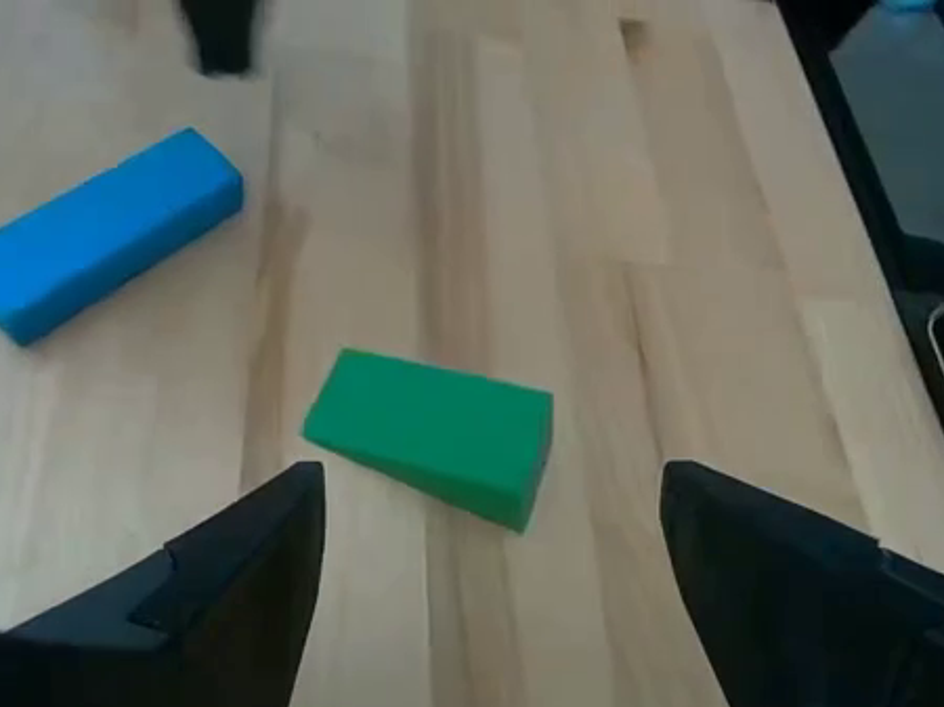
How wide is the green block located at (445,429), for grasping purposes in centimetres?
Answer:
3.2 centimeters
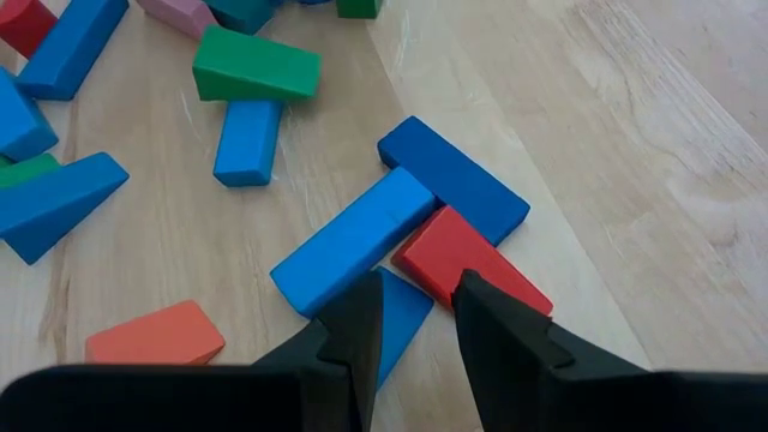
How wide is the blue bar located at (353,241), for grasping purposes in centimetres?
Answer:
2.7 centimeters
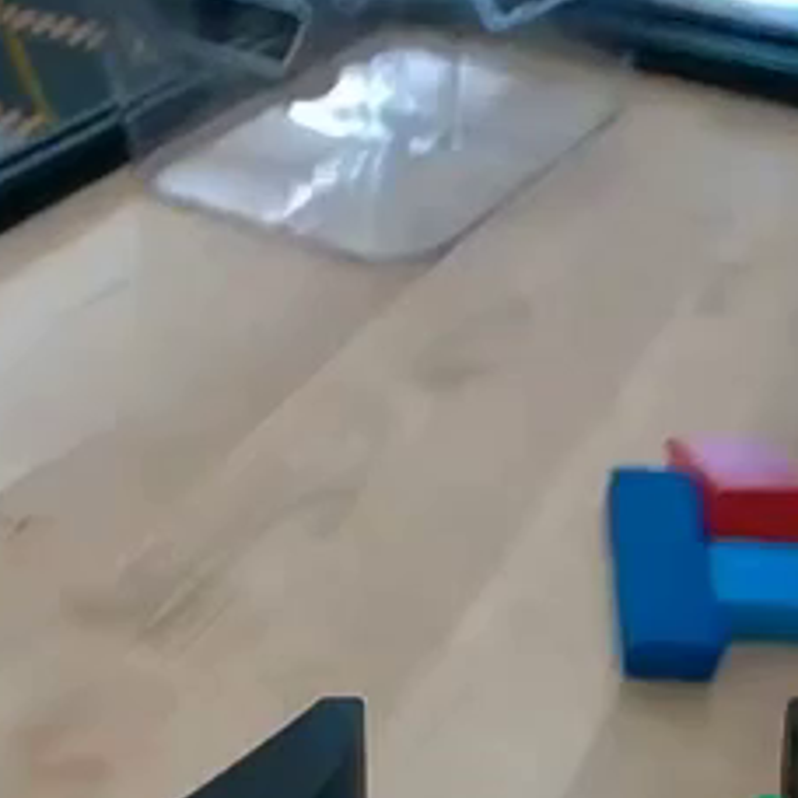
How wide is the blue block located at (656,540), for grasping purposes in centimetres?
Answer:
2.6 centimeters
